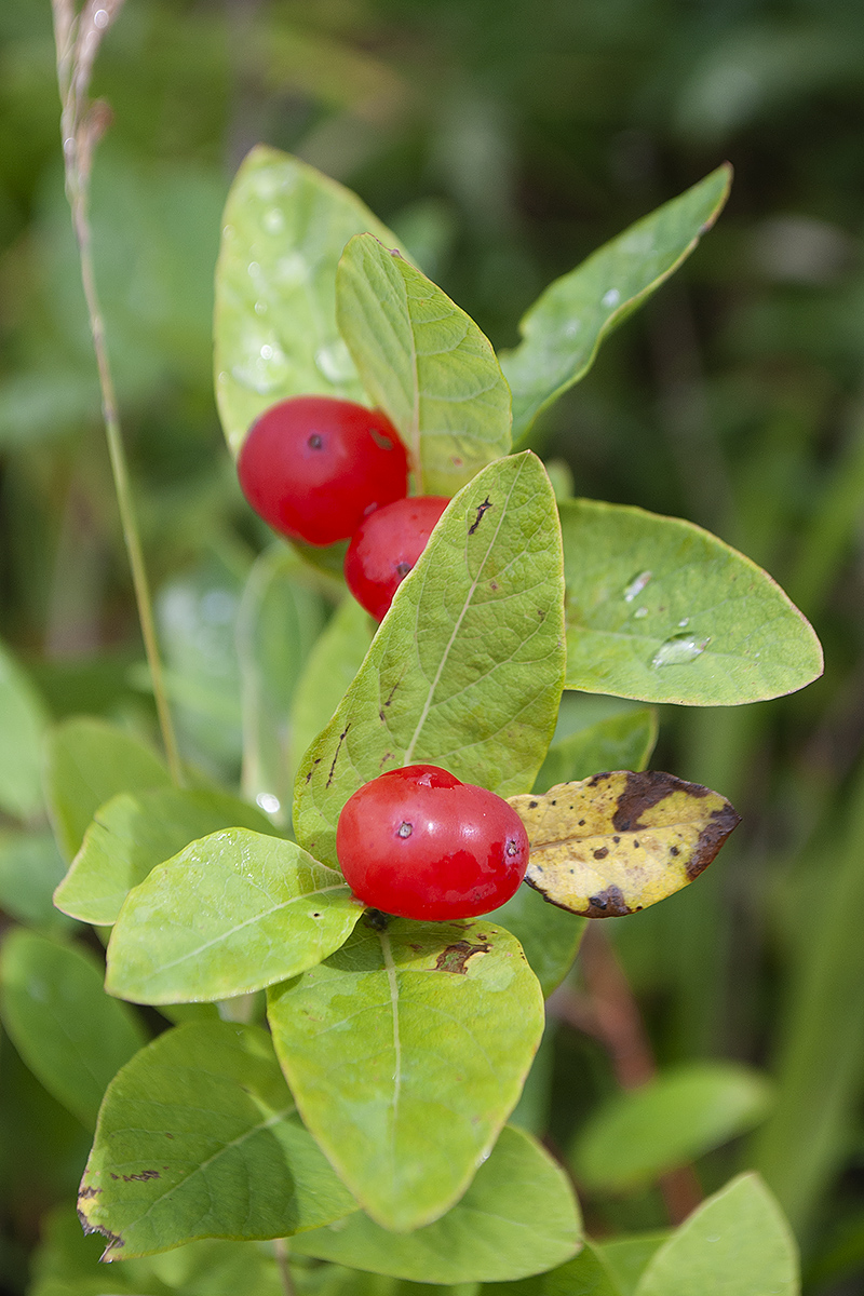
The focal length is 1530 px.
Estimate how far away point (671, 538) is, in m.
0.086
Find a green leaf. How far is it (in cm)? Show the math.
Pixel: (454, 659)
Edges: (333, 861), (551, 487)
Size in pixels = √((551 - 333)² + (861 - 487)²) = 433 px
Actual size ≈ 2.2 cm
Depth = focal length · actual size / size in pixels = 1530 · 2.2 / 433 = 7.8 cm
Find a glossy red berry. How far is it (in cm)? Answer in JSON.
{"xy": [430, 845], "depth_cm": 7.2}
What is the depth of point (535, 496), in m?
0.075
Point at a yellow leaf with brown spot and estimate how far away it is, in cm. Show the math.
Pixel: (621, 840)
Edges: (530, 858), (740, 819)
Size in pixels = √((740 - 530)² + (858 - 819)²) = 214 px
Actual size ≈ 1.1 cm
Depth = focal length · actual size / size in pixels = 1530 · 1.1 / 214 = 7.9 cm
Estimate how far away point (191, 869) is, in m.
0.075
